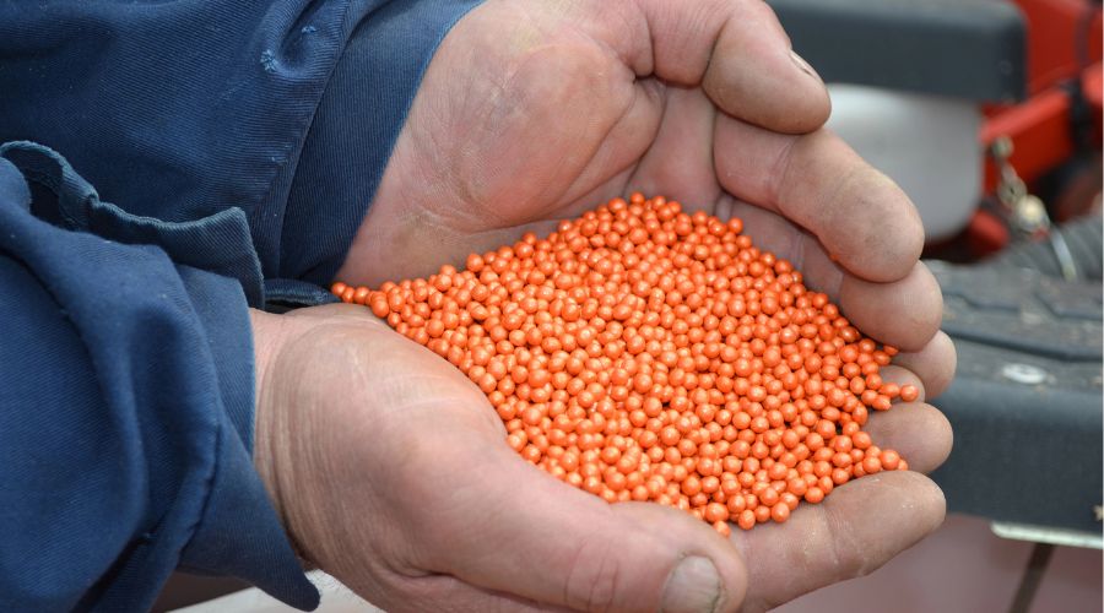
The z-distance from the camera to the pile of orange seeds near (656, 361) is 41.4 cm.
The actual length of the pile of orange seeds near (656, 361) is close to 16.0 cm.
